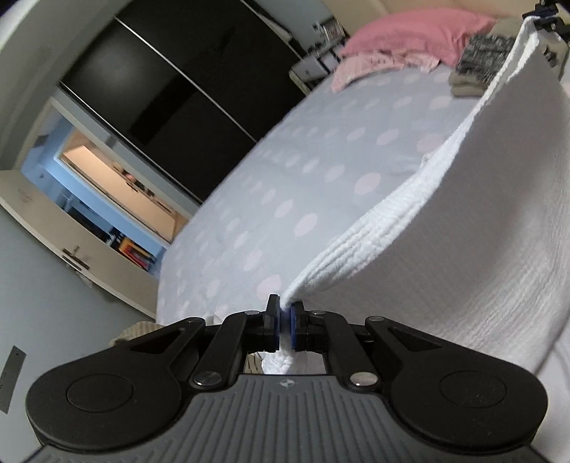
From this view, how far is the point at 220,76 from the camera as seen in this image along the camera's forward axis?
78.45 inches

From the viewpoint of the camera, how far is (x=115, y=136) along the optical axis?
1.863m

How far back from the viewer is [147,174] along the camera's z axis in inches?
81.62

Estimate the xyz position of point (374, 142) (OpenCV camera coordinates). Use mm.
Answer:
(228, -248, 630)

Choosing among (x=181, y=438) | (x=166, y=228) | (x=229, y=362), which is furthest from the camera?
(x=166, y=228)

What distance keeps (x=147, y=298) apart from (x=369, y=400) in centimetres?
226.2

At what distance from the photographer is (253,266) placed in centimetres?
66.2

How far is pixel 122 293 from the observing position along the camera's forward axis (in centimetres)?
172.3

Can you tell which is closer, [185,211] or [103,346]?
[103,346]

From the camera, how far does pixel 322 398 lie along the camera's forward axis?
0.055 meters

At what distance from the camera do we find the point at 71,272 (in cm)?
154.2

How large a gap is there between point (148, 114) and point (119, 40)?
84.2cm

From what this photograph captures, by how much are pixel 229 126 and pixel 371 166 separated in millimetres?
1969

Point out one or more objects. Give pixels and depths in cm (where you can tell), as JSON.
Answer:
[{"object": "pink pillow", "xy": [413, 32], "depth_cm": 64.7}, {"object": "white textured cloth", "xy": [445, 228]}, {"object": "pale blue dotted cover", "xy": [285, 185], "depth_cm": 82.6}]

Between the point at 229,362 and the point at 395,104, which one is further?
the point at 395,104

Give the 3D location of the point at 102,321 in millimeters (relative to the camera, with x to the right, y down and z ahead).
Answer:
(-1328, 598, 1511)

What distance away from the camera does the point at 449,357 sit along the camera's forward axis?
63mm

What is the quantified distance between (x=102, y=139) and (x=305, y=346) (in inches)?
99.86
